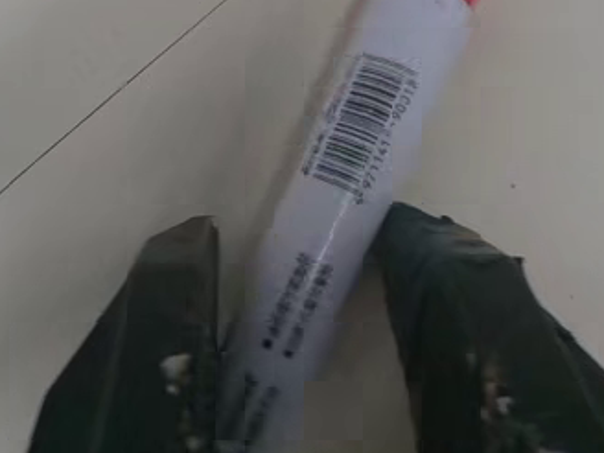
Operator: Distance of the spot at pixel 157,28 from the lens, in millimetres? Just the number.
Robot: 100
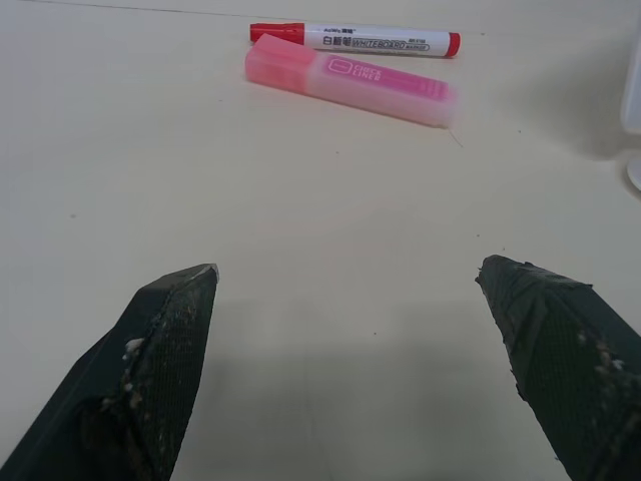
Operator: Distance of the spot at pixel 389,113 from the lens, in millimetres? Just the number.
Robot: 193
